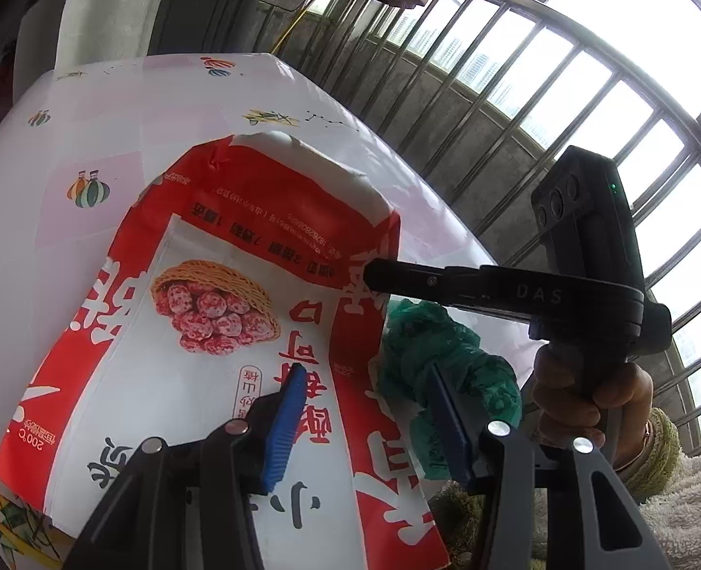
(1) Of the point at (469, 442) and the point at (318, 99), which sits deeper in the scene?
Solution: The point at (318, 99).
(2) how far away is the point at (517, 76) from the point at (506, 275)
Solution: 949 millimetres.
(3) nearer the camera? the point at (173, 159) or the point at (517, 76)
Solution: The point at (173, 159).
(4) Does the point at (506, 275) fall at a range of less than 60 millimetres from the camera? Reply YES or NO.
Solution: NO.
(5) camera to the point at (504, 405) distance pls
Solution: 106 millimetres.
